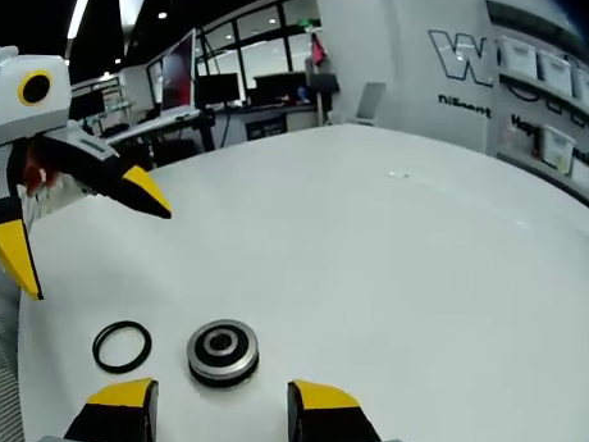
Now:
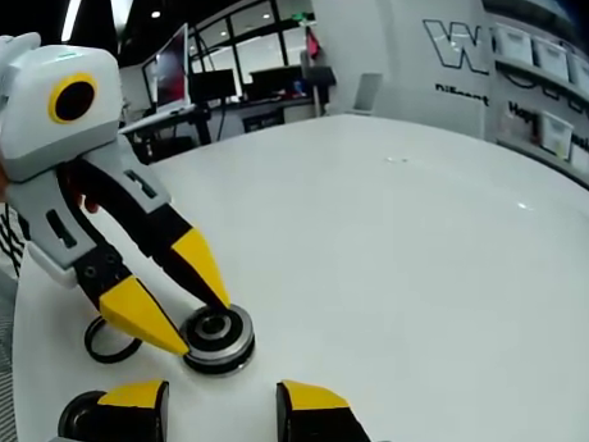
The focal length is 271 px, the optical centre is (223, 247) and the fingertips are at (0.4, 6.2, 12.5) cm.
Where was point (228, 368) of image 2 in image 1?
[233, 382]
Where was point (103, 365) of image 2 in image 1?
[110, 375]
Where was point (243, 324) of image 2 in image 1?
[249, 342]
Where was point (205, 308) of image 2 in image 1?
[212, 323]
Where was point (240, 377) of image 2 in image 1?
[244, 390]
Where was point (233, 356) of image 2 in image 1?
[239, 372]
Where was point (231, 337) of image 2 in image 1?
[237, 354]
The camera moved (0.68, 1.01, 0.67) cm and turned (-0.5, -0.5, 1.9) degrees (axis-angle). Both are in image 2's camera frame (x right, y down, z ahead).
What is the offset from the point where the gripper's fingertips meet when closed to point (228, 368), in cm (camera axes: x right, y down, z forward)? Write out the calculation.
Match in image 1: (233, 382)
Lens distortion: too large to triangulate
Depth by eye ≈ 13.1 cm
Right of the camera ≈ 0.3 cm
Down from the camera ≈ 6.3 cm
From the fingertips = (right, down, depth) - fingertips = (0.3, 6.3, 13.1) - (0.4, 6.2, 12.5) = (-0.1, 0.1, 0.6) cm
Between the fingers? maybe
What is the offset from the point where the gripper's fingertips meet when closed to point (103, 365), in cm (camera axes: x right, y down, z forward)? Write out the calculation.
Match in image 1: (110, 375)
Lens distortion: too large to triangulate
Depth by eye ≈ 15.1 cm
Right of the camera ≈ -7.7 cm
Down from the camera ≈ 7.6 cm
From the fingertips = (right, down, depth) - fingertips = (-7.7, 7.6, 15.1) - (0.4, 6.2, 12.5) = (-8.1, 1.4, 2.6) cm
Between the fingers? no
